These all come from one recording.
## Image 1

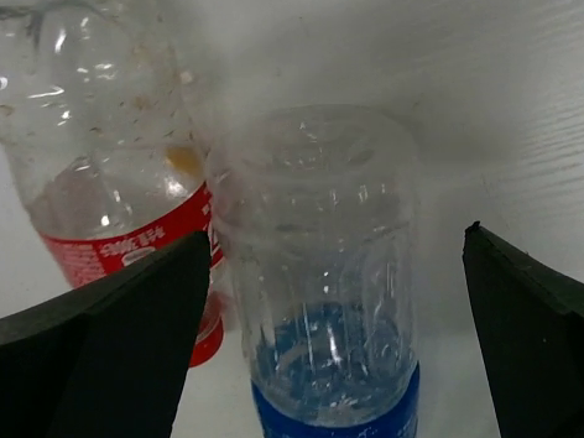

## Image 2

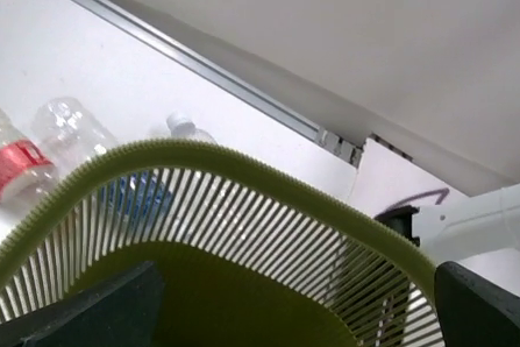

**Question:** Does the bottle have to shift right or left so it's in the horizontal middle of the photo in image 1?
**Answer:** right

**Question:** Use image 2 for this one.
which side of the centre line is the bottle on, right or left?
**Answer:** left

